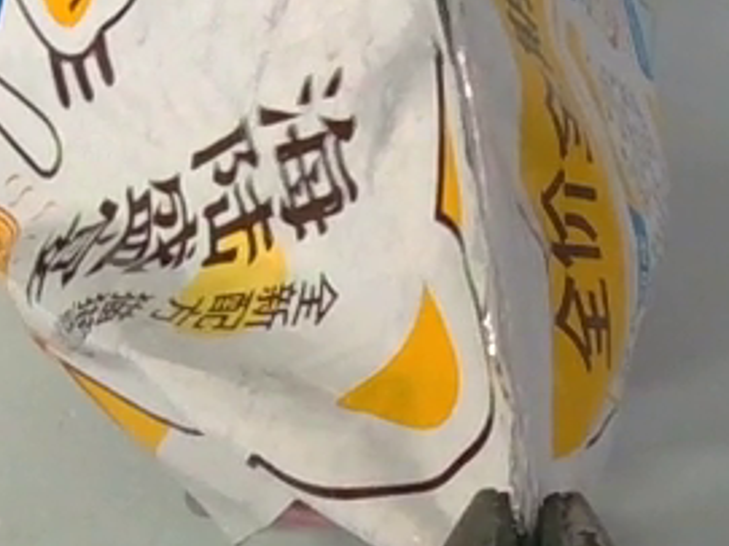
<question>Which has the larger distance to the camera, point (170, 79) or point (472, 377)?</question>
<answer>point (170, 79)</answer>
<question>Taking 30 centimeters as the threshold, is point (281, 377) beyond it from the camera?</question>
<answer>no</answer>
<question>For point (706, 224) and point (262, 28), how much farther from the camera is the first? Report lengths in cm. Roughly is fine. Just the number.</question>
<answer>22</answer>
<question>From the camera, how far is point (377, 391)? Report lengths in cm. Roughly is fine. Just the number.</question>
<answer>18</answer>
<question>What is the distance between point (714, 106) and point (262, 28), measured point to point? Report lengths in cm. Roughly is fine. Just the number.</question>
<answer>27</answer>
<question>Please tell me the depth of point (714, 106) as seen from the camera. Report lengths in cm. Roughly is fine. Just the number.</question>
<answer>43</answer>
